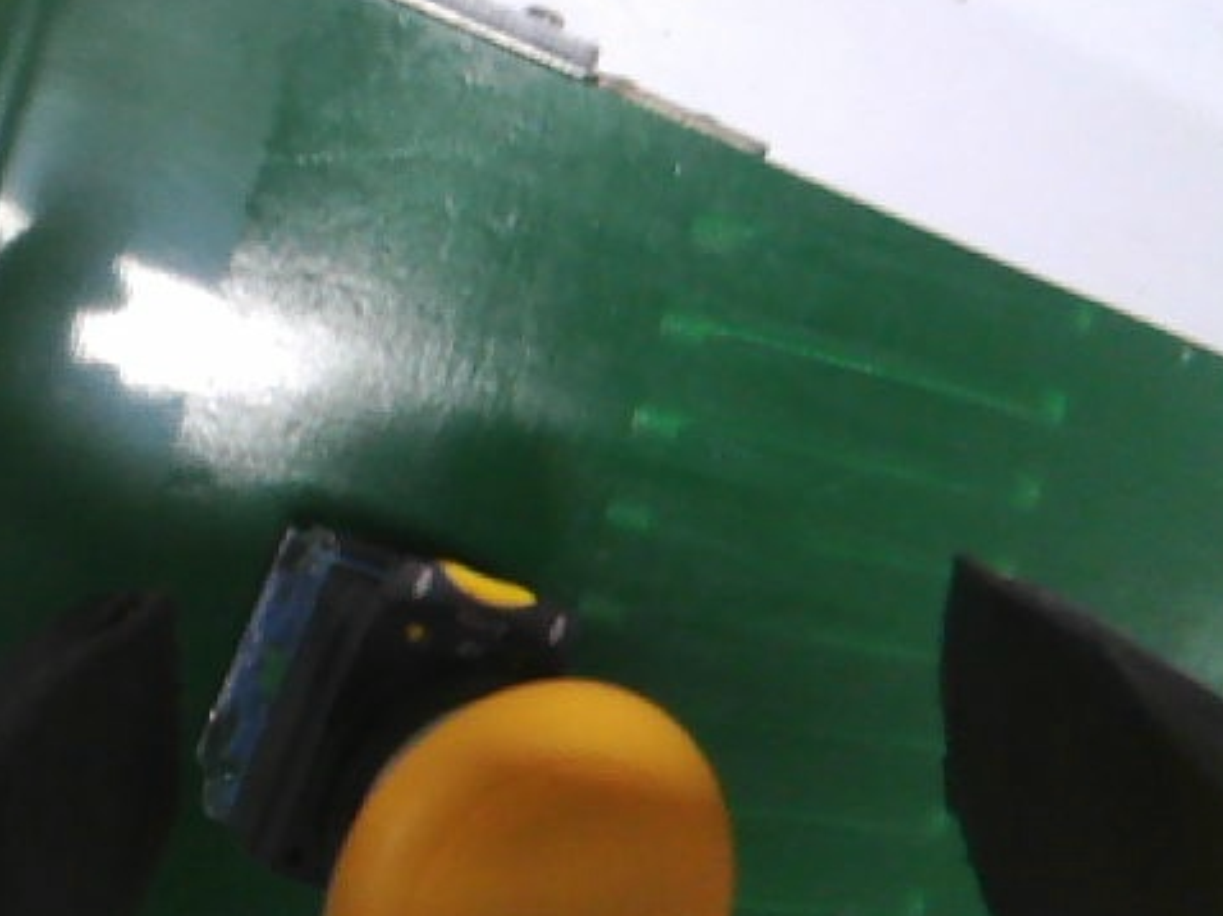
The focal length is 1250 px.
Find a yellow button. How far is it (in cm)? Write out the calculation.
Location: (533, 886)
Edges: (339, 864), (733, 864)
Size in pixels = 733 - 339 = 394 px
Real size ≈ 4.1 cm
Depth = focal length × real size / size in pixels = 1250 × 4.1 / 394 = 13.0 cm
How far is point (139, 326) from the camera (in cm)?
16.5
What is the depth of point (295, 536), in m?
0.171
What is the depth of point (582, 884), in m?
0.123
